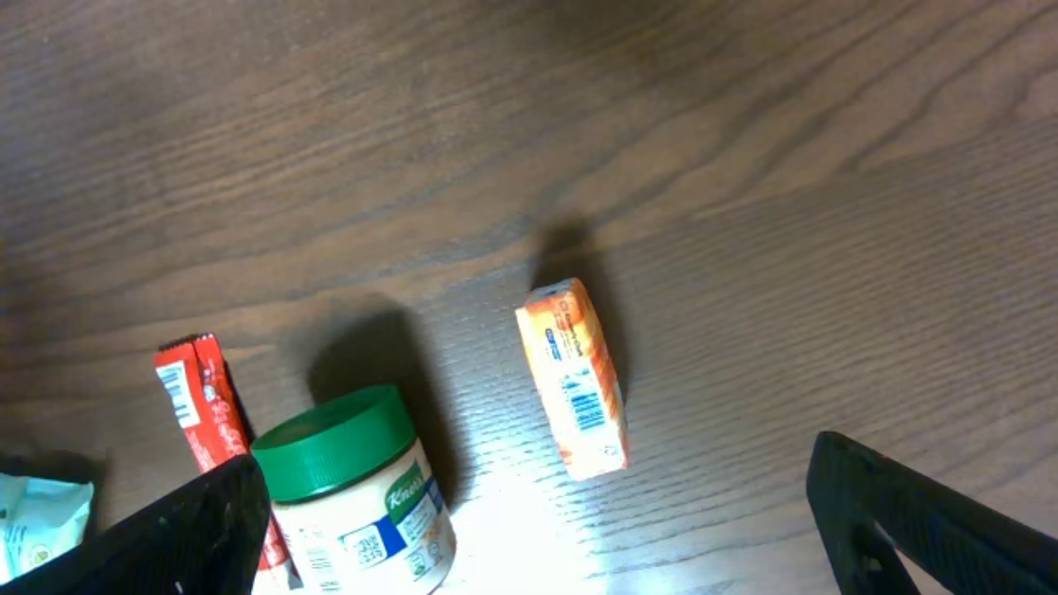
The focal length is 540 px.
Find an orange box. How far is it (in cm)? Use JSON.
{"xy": [564, 341], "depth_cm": 20.6}
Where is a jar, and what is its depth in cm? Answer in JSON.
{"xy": [357, 504], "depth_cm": 20.9}
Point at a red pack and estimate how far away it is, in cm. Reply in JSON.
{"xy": [189, 361], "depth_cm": 26.9}
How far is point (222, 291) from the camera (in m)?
0.268
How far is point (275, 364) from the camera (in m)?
0.271
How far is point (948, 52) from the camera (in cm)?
23.2
